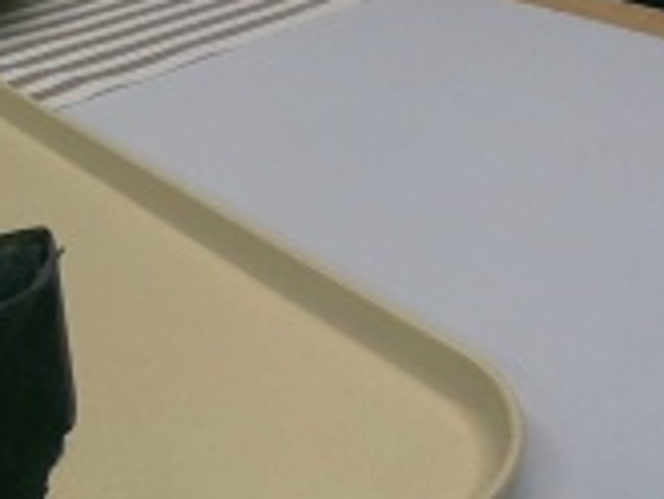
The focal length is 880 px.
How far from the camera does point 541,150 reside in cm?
34.6

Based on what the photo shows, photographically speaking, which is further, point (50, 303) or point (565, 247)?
point (565, 247)

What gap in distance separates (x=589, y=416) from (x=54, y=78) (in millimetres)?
309

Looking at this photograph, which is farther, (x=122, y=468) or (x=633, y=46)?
(x=633, y=46)

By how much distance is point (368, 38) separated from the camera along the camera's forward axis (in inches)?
18.00

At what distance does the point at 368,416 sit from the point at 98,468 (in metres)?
0.065

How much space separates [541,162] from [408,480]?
6.69 inches

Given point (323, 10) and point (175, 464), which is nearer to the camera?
point (175, 464)

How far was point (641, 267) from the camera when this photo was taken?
0.277 meters

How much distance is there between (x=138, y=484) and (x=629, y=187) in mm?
205

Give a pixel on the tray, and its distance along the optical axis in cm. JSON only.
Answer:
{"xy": [171, 380], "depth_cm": 24.0}

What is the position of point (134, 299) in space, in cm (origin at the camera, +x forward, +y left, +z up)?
(27.2, 5.8, -1.5)

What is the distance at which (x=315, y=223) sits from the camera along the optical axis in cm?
30.8

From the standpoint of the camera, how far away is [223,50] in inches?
17.68

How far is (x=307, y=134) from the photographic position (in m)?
0.367

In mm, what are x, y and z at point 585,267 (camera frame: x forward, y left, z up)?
(278, -83, -6)

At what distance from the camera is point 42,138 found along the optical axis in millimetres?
361

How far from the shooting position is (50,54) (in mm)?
453
